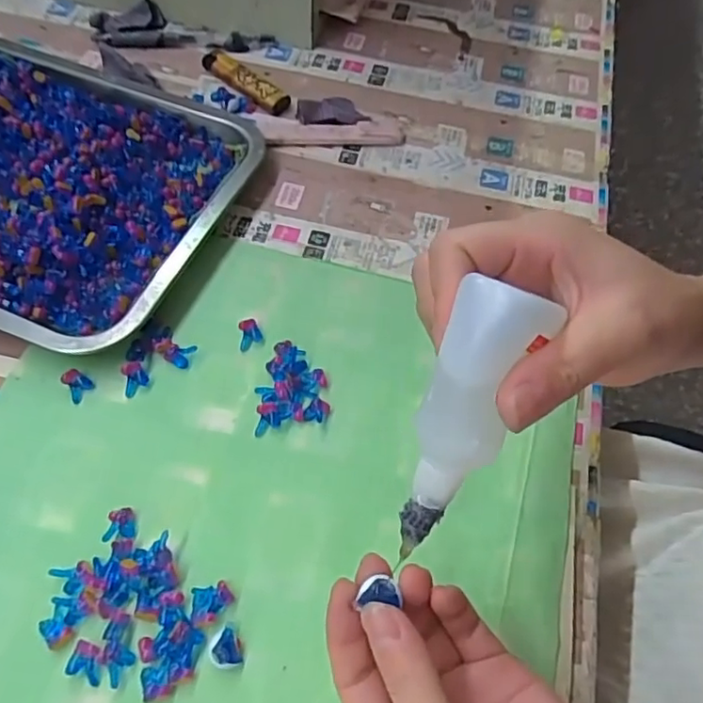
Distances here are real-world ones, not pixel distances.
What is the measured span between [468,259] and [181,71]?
0.390 metres

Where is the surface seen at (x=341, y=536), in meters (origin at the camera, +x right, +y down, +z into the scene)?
(-0.005, 0.090, 0.294)

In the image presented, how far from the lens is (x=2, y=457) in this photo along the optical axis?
1.012ft

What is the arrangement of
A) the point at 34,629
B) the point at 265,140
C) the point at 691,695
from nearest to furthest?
the point at 34,629 < the point at 691,695 < the point at 265,140

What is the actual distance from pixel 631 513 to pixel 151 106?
43.1 cm

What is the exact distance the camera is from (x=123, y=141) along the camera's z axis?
417mm

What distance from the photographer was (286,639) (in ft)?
0.886

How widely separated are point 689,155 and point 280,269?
1.611m

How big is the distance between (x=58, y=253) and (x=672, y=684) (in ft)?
1.332

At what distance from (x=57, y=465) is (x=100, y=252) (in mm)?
132

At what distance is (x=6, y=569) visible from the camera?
0.916 ft

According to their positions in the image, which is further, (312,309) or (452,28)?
(452,28)

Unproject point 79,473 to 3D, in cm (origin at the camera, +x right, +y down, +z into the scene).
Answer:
(-13.6, 6.1, 30.4)

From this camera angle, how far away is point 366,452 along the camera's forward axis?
318mm

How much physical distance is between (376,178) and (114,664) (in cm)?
33.4

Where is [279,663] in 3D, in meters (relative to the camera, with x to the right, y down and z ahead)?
(-0.031, 0.137, 0.265)

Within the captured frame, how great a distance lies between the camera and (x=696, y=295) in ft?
0.675

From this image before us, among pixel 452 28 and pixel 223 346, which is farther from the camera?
pixel 452 28

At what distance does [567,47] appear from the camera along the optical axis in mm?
541

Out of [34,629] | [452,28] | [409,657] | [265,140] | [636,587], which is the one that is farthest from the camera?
[452,28]

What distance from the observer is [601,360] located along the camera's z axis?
0.185 metres

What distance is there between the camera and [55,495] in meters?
0.298
